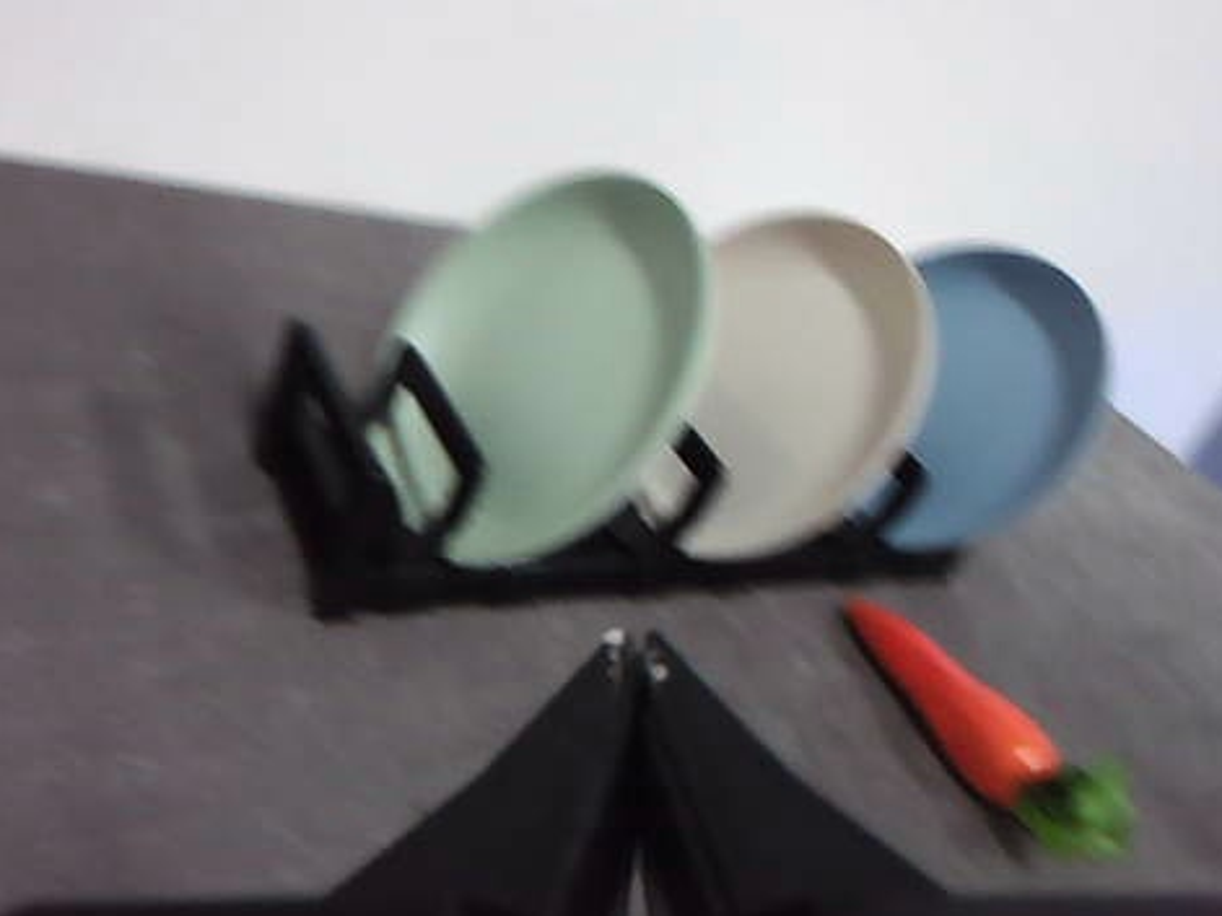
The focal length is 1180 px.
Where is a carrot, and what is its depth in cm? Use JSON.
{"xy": [1078, 810], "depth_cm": 51.8}
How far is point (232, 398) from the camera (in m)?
0.612
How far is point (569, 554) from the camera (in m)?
0.563
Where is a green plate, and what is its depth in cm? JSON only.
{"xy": [559, 323], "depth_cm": 58.8}
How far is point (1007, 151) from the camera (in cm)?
107.5
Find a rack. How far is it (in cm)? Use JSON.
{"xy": [369, 561], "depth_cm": 49.8}
